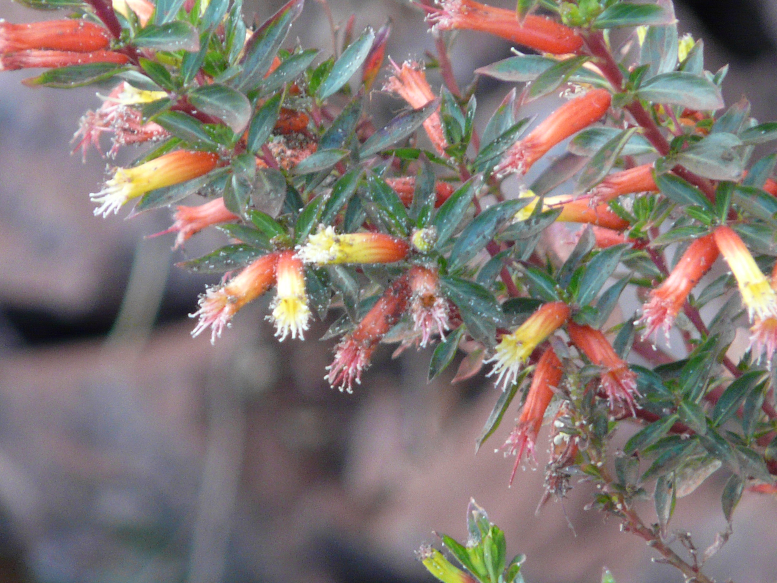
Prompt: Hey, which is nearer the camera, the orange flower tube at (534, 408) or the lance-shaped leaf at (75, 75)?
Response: the lance-shaped leaf

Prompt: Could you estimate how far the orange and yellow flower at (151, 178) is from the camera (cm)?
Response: 17.0 centimetres

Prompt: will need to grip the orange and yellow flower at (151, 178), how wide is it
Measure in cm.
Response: 0.5 centimetres

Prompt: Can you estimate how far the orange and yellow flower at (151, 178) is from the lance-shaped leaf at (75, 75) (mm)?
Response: 24 millimetres

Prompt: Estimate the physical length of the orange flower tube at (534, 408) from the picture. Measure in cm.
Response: 3.0 centimetres

